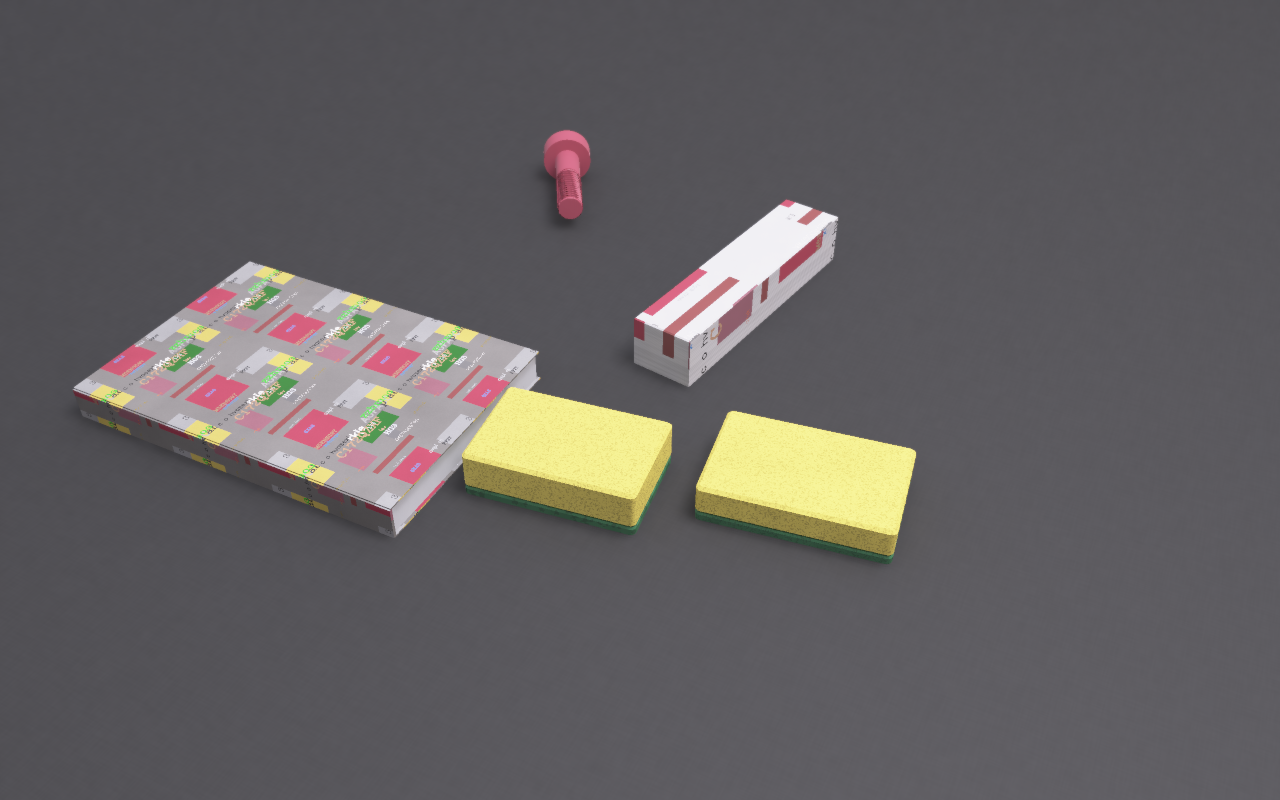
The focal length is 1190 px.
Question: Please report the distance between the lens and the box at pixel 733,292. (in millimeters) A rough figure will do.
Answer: 792

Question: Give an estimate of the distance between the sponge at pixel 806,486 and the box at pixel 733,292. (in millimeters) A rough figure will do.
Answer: 179

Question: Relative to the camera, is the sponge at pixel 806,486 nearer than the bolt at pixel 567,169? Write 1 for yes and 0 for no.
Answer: 1

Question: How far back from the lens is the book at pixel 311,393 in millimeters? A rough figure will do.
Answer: 730

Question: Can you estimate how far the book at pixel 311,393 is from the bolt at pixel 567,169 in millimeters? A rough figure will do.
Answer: 312

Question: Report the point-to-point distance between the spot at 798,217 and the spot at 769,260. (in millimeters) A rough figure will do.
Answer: 64

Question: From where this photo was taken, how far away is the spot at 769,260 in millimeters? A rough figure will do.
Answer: 823

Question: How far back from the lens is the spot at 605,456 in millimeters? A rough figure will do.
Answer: 673

